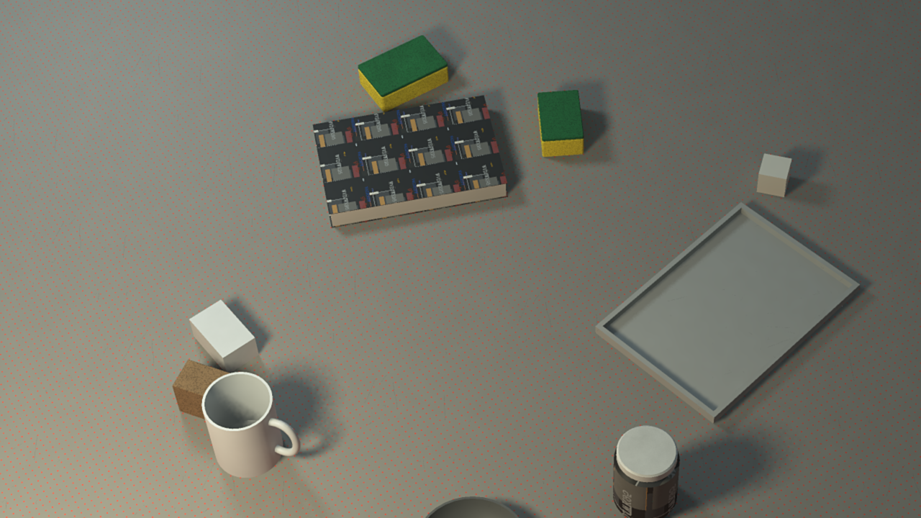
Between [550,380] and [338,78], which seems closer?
[550,380]

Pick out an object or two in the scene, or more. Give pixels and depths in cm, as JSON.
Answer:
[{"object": "jar", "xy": [645, 473], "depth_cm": 225.8}]

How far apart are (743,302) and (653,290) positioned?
12.0 cm

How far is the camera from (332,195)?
264.7 centimetres

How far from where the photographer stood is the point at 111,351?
2.539 meters

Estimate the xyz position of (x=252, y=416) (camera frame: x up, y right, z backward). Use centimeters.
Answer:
(-20.1, -26.6, -244.9)

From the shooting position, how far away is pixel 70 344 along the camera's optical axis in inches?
100.40

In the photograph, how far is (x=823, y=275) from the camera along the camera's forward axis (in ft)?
8.378

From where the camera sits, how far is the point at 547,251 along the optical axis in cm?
260.6

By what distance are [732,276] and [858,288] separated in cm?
16.7

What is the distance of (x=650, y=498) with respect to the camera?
2.288 m

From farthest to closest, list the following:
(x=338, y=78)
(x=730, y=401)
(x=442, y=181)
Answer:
(x=338, y=78), (x=442, y=181), (x=730, y=401)

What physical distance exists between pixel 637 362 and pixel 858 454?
0.992 feet

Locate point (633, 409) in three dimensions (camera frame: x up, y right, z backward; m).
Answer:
(-0.192, 0.221, -2.441)

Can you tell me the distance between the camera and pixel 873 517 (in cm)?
232.8

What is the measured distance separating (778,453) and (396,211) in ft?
2.078

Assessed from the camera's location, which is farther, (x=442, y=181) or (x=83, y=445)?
(x=442, y=181)

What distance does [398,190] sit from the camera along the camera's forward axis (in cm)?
264.7
